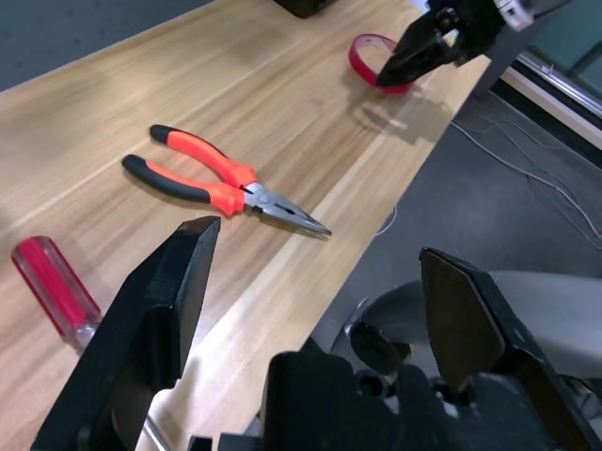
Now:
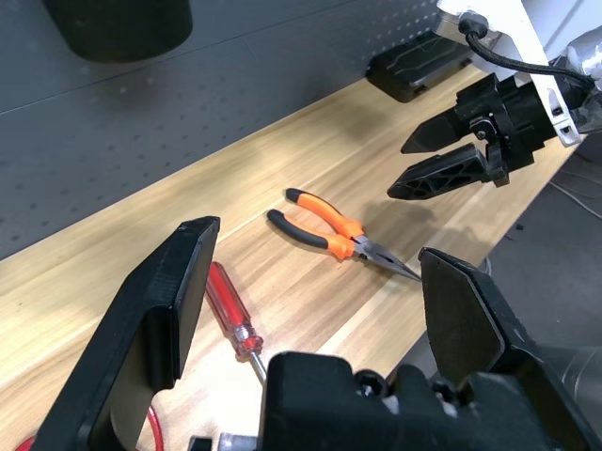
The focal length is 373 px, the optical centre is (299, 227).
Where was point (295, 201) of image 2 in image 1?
[165, 142]
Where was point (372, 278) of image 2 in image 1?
[270, 236]
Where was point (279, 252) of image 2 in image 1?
[144, 212]
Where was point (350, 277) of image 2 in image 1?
[242, 238]
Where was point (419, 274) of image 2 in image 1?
[326, 226]
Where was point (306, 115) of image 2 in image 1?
[175, 27]
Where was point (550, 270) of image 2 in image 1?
[448, 203]
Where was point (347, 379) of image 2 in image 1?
on the gripper
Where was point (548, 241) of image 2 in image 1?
[446, 176]
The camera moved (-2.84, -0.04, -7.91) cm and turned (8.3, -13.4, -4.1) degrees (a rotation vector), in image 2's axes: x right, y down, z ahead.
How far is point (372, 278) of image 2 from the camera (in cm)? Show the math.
In image 1: (270, 236)
Lens distortion: small
Without the rotation = (270, 236) rotated by (-8.3, 13.4, 4.1) degrees = (355, 292)
Disparity in x = 355 - 372 = -17 px
Pixels from centre = 355 - 299 = 56 px
Depth = (focal length × move right - pixels from centre × move ahead) / disparity = (373 × (-2.84) - 56 × (-7.91)) / (-17) = (-1059.32 - (-442.96)) / (-17) = -616.36 / (-17) = 36.3 cm
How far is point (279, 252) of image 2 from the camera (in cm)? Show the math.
In image 1: (144, 212)
Lens distortion: small
Without the rotation = (144, 212) rotated by (-8.3, 13.4, 4.1) degrees = (238, 258)
Disparity in x = 238 - 279 = -41 px
Pixels from centre = 238 - 299 = -61 px
Depth = (focal length × move right - pixels from centre × move ahead) / disparity = (373 × (-2.84) - (-61) × (-7.91)) / (-41) = (-1059.32 - 482.51) / (-41) = -1541.83 / (-41) = 37.6 cm
